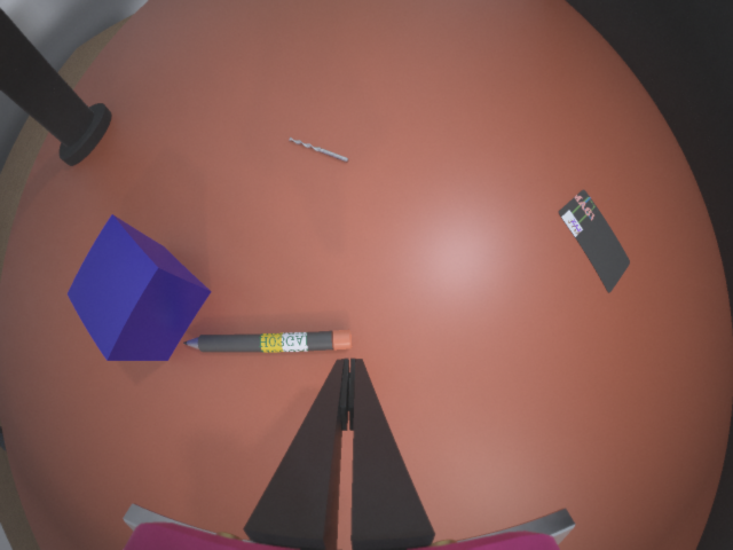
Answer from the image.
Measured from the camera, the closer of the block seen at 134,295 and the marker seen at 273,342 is the block.
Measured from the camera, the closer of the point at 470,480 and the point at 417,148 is the point at 470,480.
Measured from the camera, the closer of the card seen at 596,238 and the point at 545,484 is the point at 545,484.
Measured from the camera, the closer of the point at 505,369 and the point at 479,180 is the point at 505,369.
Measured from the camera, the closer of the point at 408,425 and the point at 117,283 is the point at 117,283.
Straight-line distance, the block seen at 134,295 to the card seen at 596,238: 34cm.
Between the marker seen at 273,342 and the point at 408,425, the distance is 10cm.
